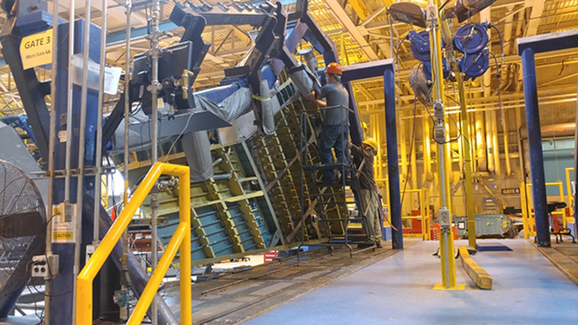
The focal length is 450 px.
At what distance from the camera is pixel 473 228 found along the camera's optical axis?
8148 millimetres

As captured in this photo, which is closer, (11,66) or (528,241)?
(11,66)

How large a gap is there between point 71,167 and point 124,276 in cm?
87

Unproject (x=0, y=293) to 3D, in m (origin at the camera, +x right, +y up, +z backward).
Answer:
(-2.00, -0.91, -3.09)

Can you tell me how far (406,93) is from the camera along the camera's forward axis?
67.2 feet

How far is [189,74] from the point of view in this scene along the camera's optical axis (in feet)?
11.0

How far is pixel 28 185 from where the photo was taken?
315 centimetres

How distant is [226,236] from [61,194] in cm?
392

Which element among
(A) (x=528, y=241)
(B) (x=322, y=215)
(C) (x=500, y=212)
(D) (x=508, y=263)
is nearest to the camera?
(D) (x=508, y=263)

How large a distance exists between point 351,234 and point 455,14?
490 centimetres

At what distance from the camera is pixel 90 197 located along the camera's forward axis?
3297mm

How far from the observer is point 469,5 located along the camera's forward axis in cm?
640

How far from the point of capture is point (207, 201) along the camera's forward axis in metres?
6.64

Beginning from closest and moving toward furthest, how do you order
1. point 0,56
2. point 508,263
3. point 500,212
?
point 508,263 < point 0,56 < point 500,212

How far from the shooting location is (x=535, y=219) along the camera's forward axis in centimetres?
873

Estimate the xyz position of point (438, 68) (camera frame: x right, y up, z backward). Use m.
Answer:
(1.60, 1.01, -4.78)

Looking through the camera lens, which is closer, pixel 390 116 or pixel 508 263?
pixel 508 263

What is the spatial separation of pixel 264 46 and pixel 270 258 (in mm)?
8780

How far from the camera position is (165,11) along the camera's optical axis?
1247 cm

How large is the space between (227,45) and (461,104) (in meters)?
10.7

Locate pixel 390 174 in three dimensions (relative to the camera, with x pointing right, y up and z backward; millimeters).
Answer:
(1988, -234, -8711)

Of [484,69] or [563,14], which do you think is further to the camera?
[563,14]

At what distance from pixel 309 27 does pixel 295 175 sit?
2.78 meters
